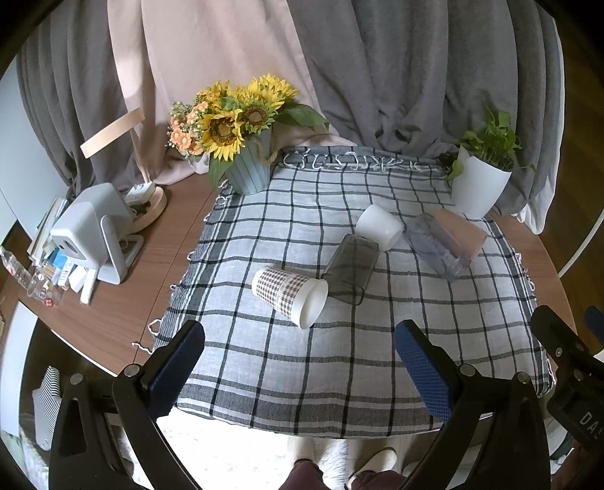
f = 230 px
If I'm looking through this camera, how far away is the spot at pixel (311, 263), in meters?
About 0.395 meters.
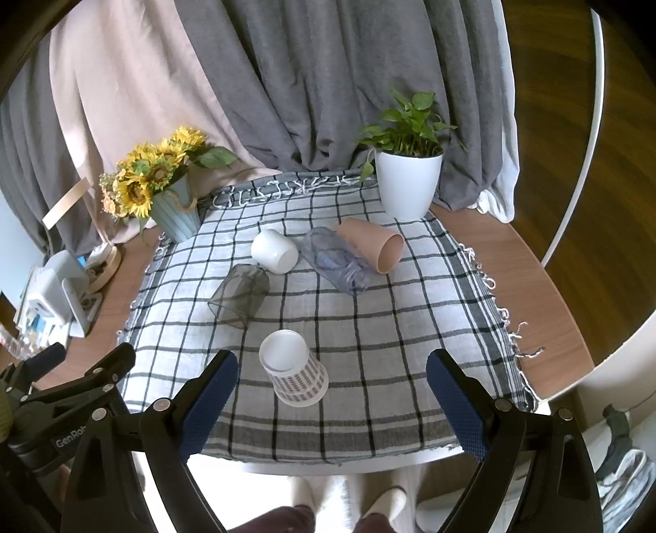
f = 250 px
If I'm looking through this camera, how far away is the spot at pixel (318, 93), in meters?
About 0.428 meters.
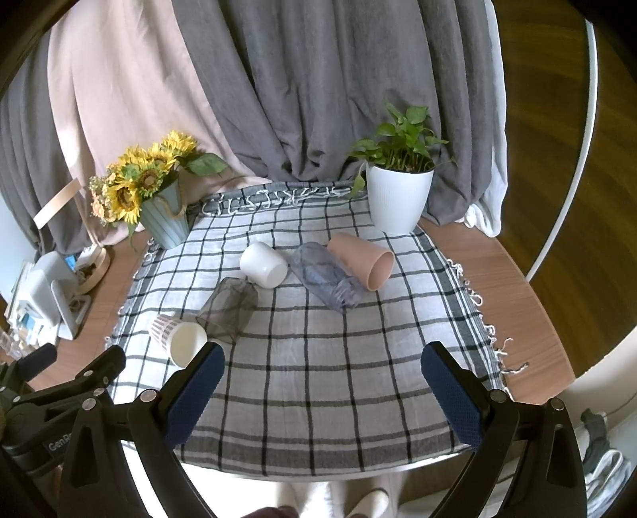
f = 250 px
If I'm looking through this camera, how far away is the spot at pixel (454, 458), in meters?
About 0.220 meters.
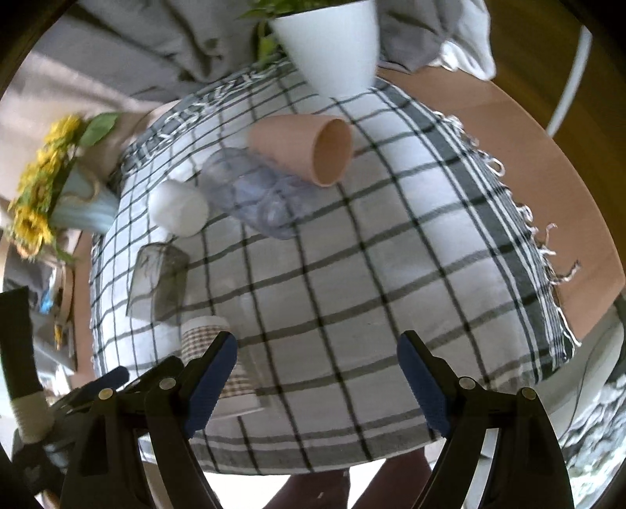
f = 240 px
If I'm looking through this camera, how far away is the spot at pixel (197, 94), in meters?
About 0.345 meters.
